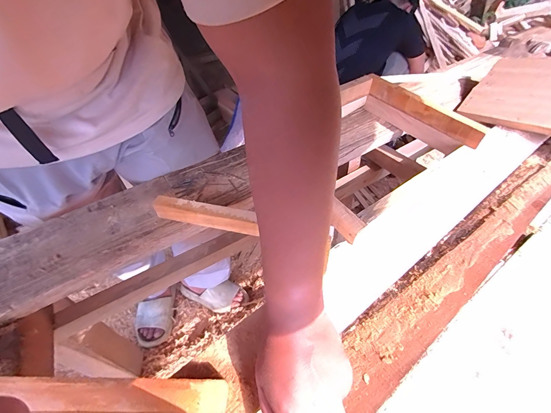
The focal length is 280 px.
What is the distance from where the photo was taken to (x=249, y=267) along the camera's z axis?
115.1 cm

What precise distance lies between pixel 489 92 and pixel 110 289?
3.059 ft

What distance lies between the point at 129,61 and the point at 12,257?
0.365 metres

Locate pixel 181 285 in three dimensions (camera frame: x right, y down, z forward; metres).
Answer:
(-0.362, 0.304, 1.072)

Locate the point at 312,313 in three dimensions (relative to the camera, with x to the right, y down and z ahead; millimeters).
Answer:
(39, 112, 294)

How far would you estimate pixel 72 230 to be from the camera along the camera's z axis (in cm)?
47.9

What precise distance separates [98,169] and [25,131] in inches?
5.43

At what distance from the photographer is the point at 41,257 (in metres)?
0.448

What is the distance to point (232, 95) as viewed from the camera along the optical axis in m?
1.670

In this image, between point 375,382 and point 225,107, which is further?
point 225,107

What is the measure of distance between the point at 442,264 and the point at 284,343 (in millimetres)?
283

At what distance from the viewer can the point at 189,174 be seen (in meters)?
0.570

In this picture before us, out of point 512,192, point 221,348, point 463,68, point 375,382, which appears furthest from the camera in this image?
point 463,68

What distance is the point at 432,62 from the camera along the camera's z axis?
6.865 feet

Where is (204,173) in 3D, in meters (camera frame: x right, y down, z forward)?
(-0.145, -0.068, 0.569)

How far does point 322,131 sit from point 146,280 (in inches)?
18.35

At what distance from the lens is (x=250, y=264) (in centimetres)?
115.8

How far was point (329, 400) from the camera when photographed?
0.268m

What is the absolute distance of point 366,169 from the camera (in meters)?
0.712

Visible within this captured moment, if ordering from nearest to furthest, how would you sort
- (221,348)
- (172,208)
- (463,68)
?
(221,348), (172,208), (463,68)

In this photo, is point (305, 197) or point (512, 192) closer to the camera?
point (305, 197)

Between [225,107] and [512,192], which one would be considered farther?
[225,107]

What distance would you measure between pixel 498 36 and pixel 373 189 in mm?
1739
